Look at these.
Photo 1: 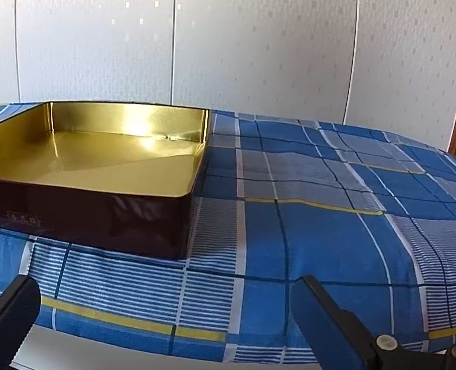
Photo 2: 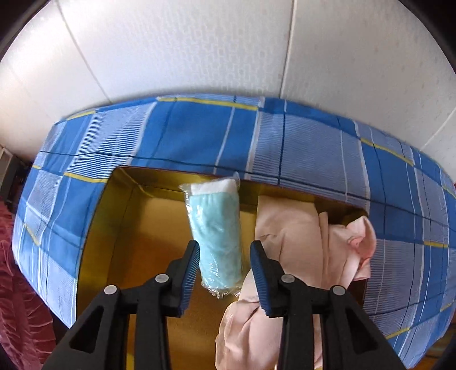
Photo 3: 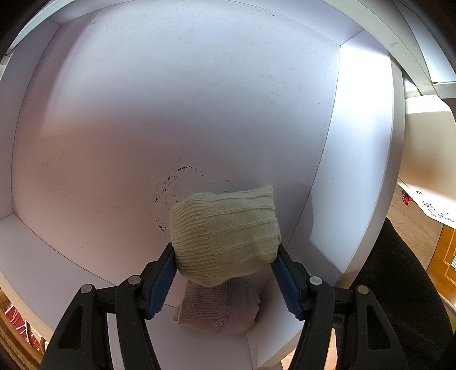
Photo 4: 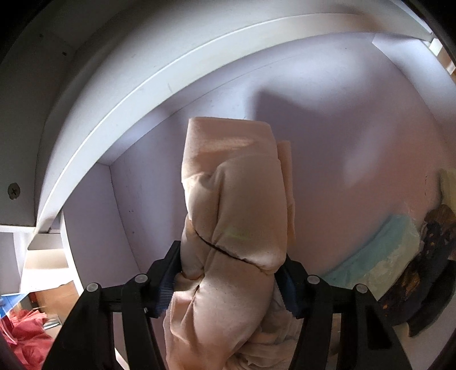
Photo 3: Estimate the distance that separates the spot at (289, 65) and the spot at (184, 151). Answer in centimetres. 12.9cm
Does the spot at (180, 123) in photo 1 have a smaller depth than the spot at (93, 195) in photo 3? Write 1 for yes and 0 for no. 0
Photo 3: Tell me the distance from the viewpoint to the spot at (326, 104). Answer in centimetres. 13.1cm
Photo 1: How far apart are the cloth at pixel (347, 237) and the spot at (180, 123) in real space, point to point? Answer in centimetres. 31.5cm
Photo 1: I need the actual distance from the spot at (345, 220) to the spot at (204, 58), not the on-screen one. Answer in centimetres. 48.2cm
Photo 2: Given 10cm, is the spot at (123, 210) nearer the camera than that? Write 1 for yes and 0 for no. 0
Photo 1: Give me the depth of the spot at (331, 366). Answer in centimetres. 8.1cm
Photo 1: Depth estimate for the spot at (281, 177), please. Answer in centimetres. 39.2cm
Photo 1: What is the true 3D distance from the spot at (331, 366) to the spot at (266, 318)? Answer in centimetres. 13.8cm
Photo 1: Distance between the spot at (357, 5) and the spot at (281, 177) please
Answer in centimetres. 49.6cm
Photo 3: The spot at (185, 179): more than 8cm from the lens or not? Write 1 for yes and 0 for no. 1
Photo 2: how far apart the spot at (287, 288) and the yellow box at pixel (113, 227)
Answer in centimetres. 20.4cm
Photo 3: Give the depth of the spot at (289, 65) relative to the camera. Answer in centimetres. 12.3cm
